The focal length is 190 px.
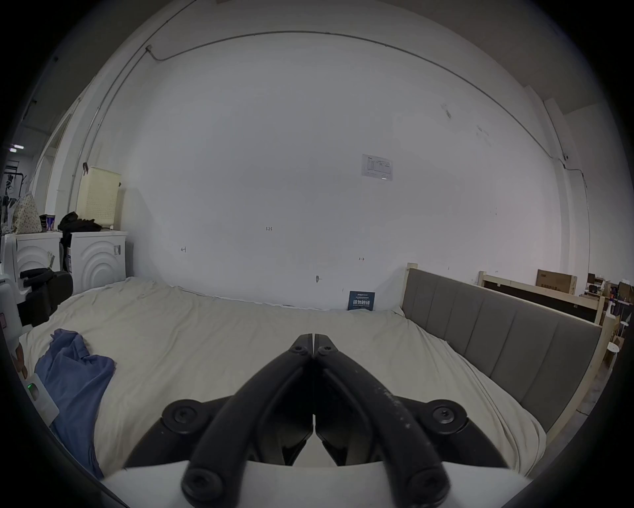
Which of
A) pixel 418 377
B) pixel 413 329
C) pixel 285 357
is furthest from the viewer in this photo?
pixel 413 329

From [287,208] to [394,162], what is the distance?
822 millimetres

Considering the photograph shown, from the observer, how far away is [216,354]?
1.656 feet

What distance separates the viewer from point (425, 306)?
85.1 cm

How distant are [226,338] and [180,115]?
1774 millimetres

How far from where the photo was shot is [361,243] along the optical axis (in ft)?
3.891

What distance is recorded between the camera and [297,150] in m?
1.119

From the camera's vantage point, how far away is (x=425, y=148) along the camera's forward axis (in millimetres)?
1157

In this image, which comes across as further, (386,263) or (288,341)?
(386,263)

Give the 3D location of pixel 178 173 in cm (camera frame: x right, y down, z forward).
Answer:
(-105.2, -61.0, 108.0)

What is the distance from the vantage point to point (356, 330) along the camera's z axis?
836mm

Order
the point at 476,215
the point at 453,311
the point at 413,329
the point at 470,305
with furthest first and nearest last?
the point at 476,215 > the point at 413,329 > the point at 453,311 > the point at 470,305

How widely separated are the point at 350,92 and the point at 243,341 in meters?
1.751

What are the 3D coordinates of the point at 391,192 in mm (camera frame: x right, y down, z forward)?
(506, -421, 1172)

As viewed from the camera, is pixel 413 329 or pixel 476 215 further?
pixel 476 215

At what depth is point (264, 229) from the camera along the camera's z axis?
45.19 inches

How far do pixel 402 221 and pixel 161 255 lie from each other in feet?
5.916

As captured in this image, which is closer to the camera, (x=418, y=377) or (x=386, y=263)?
(x=418, y=377)

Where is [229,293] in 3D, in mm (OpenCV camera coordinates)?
(-586, 259, 1160)

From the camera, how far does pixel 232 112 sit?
3.474 ft

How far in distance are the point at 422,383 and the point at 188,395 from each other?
0.660 metres

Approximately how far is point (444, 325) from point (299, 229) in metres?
0.954

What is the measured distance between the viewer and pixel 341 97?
3.601 feet
